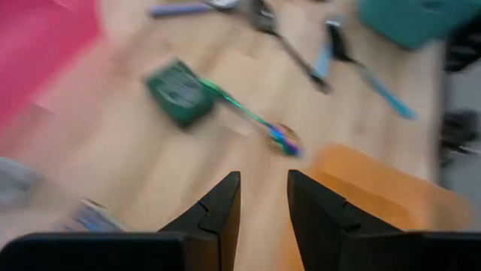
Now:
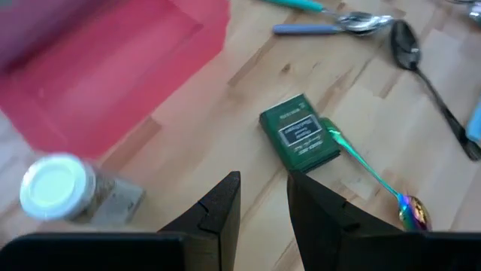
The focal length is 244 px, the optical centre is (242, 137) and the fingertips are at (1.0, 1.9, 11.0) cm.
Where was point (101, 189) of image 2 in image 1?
out of view
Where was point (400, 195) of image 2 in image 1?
[273, 125]
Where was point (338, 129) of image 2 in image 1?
[217, 85]
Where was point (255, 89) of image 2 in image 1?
[137, 64]
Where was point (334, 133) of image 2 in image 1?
[214, 89]
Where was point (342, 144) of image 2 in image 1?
[222, 96]
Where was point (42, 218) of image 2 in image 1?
out of view
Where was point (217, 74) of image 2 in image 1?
[100, 56]
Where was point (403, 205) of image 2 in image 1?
[275, 131]
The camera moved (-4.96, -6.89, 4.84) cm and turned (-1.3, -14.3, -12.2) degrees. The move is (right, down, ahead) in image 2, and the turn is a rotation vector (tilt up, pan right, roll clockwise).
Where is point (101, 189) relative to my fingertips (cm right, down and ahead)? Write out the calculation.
In image 1: out of view, so can't triangulate
Depth by eye ≈ 18.5 cm
Right of the camera = (x − centre x) × depth ÷ focal length = (101 − 242) × 18.5 ÷ 244 = -10.7 cm
Down from the camera = (y − centre y) × depth ÷ focal length = (189 − 137) × 18.5 ÷ 244 = 3.9 cm
Offset = (right, down, depth) − fingertips = (-10.7, 3.9, 18.5) − (1.0, 1.9, 11.0) = (-11.7, 2.0, 7.5) cm
Would closing now pinch that exact spot? no
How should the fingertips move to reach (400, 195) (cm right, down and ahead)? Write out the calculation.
In image 1: (273, 125)
Lens distortion: small
Without the rotation = (273, 125) rotated by (1.3, 14.3, 12.2) degrees = (341, 133)
Parallax in y = 133 − 195 = -62 px
Pixels from centre = 133 − 137 = -4 px
Depth = (focal length × move down − pixels from centre × move ahead) ÷ parallax = (244 × (-6.89) − (-4) × 4.84) ÷ (-62) = (-1681.16 − (-19.36)) ÷ (-62) = -1661.8 ÷ (-62) = 26.8 cm
Right of the camera ≈ 17.6 cm
Down from the camera ≈ 6.4 cm
Offset = (right, down, depth) − fingertips = (17.6, 6.4, 26.8) − (1.0, 1.9, 11.0) = (16.6, 4.5, 15.8) cm
Would closing now pinch that exact spot? no
